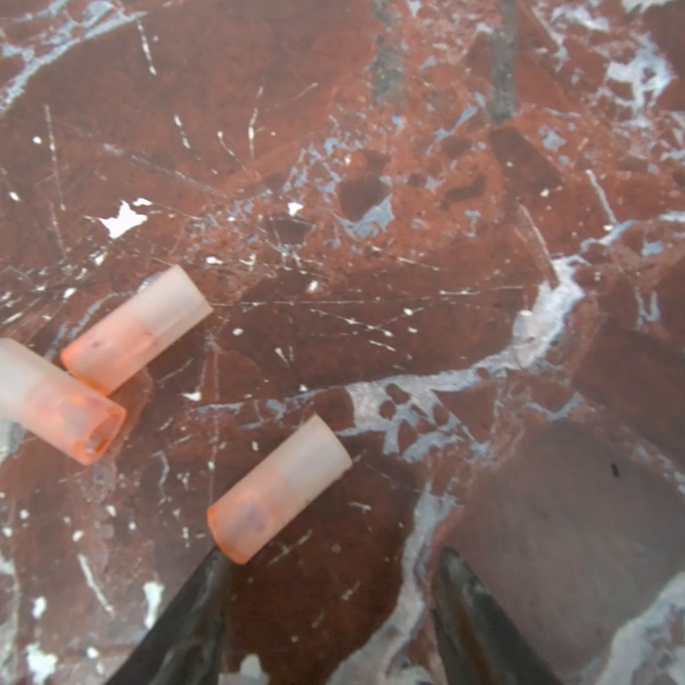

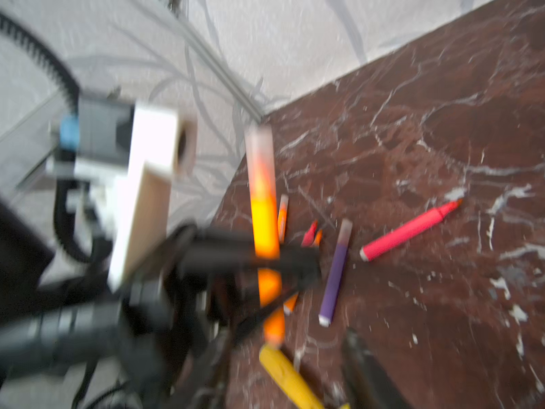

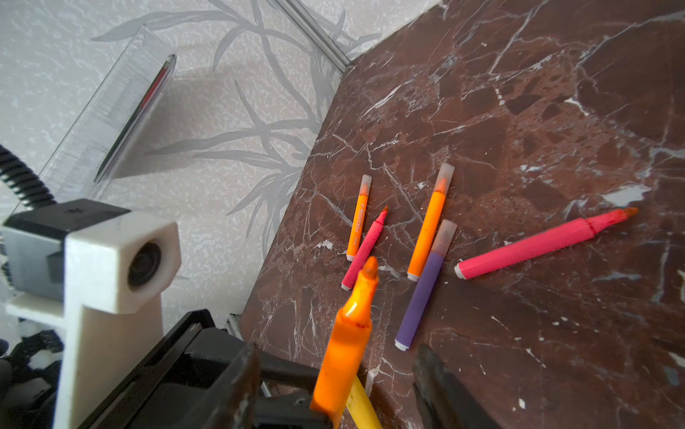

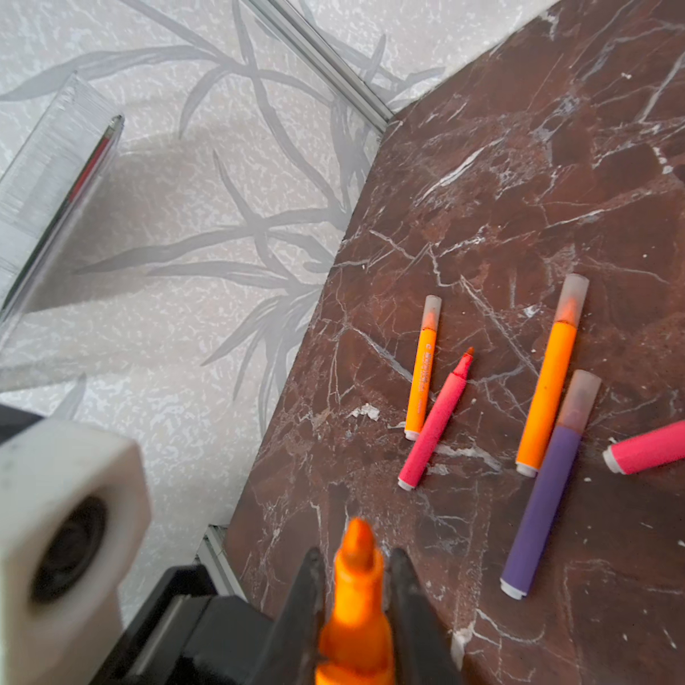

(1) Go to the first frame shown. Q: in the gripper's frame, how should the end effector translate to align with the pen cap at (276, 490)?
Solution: left by 1.2 centimeters / up by 1.1 centimeters
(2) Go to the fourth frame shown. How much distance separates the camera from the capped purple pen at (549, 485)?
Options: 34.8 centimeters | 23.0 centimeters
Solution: 23.0 centimeters
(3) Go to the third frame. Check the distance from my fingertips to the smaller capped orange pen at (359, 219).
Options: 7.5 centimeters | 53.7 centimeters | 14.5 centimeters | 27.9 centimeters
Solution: 27.9 centimeters
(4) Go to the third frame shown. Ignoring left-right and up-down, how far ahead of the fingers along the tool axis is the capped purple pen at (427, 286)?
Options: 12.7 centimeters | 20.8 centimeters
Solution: 12.7 centimeters
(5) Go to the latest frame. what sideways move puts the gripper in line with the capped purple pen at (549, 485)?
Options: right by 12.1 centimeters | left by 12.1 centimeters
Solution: right by 12.1 centimeters
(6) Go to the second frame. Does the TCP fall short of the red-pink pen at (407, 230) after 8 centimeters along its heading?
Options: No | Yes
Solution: Yes
